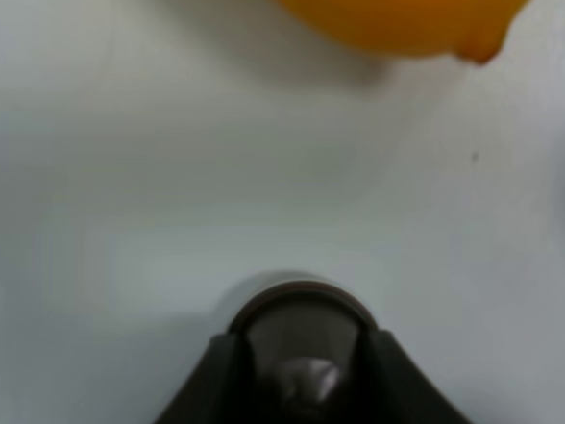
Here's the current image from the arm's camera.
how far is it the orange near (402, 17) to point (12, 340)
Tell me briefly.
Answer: About 11.2 cm, straight-line.
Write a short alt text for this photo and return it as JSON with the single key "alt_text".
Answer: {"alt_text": "Blurry close-up of a pale surface with part of a yellow-orange, fruit-like object at the top and a dark round object between black gripper fingers at the bottom."}
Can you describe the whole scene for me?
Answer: The photo is a blurry view of a pale, whitish surface, with part of a smooth yellow-orange object that looks like a fruit cut off by the top edge. At the bottom, black gripper fingers sit on either side of a dark, round object with a rim. There is also a small dark speck on the surface towards the right.
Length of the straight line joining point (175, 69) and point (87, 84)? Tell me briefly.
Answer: Just about 2.0 cm.
